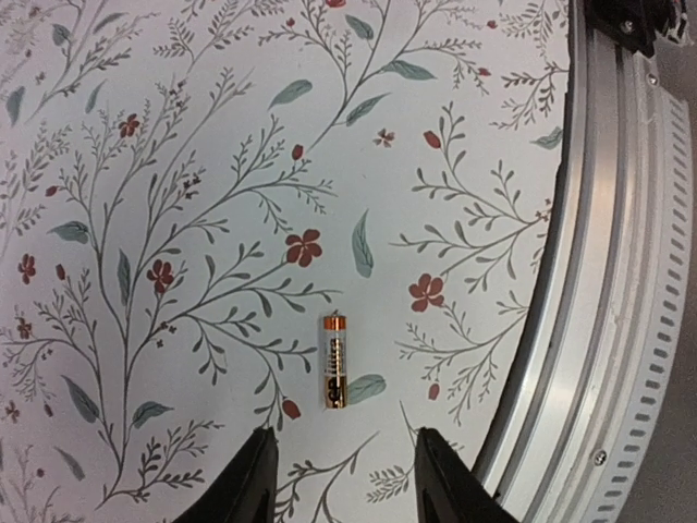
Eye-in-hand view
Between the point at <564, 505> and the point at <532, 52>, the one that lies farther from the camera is the point at <532, 52>.
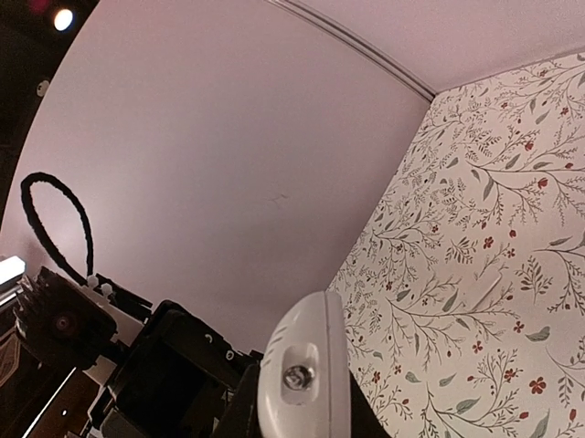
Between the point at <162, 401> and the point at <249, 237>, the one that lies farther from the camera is the point at <249, 237>.
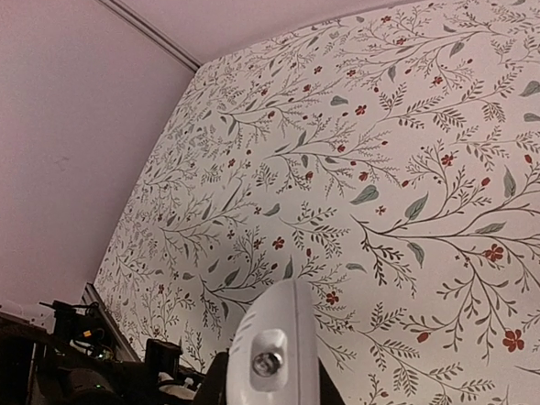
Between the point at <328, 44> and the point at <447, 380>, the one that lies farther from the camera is the point at <328, 44>.
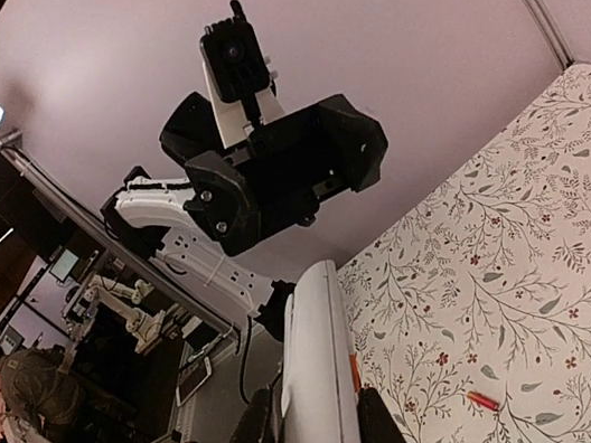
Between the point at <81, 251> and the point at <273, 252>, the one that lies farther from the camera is the point at <81, 251>.
